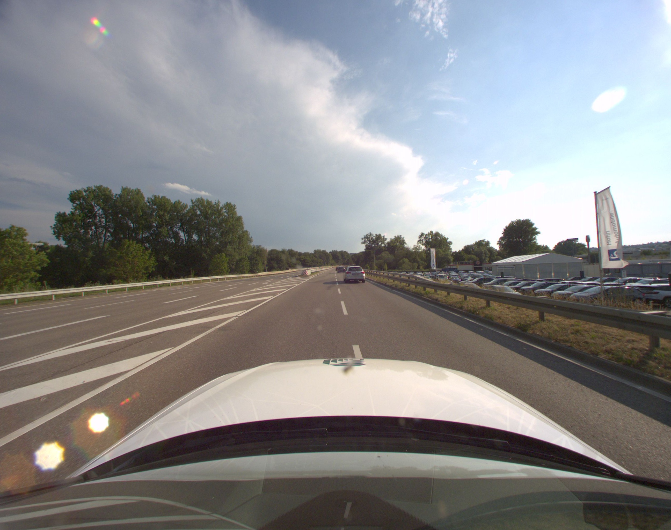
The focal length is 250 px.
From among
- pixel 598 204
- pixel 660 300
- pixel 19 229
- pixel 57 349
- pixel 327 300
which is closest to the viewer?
pixel 57 349

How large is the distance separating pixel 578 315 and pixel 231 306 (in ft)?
32.9

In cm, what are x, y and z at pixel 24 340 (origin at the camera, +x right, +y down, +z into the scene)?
(-762, 183, 606)

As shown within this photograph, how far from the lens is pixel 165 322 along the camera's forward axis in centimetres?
724

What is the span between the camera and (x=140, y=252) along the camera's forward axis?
42324 mm

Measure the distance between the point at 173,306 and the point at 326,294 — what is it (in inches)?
277

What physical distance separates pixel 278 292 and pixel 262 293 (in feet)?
3.06

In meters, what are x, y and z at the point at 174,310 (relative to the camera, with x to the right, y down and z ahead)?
(-6.34, 1.78, 9.60)

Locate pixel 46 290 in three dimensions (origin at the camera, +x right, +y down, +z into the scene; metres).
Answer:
(-23.57, 2.16, 20.13)

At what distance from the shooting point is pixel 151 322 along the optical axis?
7.37 metres

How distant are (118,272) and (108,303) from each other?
35.3 metres

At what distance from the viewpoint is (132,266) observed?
38.7 m

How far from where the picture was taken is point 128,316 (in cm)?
876

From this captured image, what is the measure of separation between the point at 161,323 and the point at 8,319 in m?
8.96

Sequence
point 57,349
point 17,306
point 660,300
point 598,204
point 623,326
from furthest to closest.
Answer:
point 660,300, point 17,306, point 598,204, point 57,349, point 623,326

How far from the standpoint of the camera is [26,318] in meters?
9.93

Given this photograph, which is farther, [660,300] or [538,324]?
[660,300]

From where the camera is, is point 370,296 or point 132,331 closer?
point 132,331

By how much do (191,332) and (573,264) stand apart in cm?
6087

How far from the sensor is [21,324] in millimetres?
8568

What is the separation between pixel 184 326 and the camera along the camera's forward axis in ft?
21.4

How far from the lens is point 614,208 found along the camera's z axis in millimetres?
12327

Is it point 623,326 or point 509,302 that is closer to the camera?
point 623,326
